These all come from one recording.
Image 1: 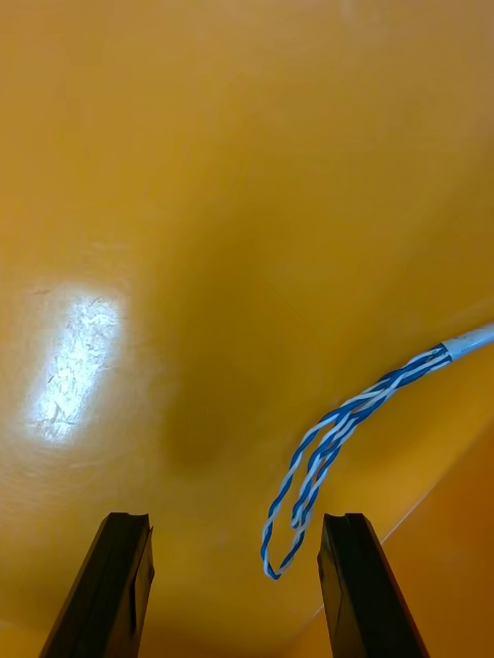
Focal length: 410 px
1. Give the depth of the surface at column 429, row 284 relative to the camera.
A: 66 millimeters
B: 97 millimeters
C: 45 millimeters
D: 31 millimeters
B
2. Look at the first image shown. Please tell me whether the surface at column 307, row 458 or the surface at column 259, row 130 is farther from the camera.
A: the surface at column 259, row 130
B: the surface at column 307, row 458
B
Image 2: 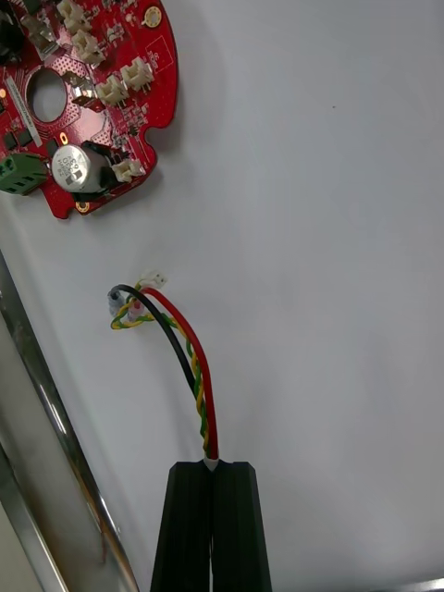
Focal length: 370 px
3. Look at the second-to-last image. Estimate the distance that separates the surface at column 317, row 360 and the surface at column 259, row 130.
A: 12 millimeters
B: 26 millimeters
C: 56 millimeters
C
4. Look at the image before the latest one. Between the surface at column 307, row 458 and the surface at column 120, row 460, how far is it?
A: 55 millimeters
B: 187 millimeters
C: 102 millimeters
A
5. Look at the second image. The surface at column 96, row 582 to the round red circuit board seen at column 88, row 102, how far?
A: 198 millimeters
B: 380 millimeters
A
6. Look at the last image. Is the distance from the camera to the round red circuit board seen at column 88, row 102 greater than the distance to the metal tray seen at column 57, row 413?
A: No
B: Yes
A
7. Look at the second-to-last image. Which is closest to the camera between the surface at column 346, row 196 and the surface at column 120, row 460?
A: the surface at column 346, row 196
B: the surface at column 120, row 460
A
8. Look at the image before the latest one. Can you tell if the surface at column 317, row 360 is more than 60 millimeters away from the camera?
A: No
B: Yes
B
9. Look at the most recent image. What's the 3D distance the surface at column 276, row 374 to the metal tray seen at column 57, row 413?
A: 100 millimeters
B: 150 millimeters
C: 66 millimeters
A
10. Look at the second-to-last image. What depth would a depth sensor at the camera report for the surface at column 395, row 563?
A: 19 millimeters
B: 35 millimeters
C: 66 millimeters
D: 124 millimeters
D
